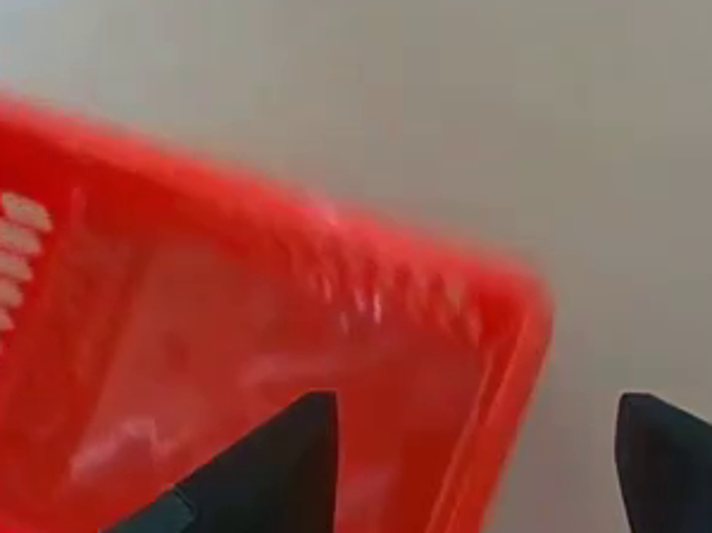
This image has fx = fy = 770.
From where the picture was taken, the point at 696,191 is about 0.165 m away.
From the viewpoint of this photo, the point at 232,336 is 0.194 m away.
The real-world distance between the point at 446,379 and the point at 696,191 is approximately 0.070 m.
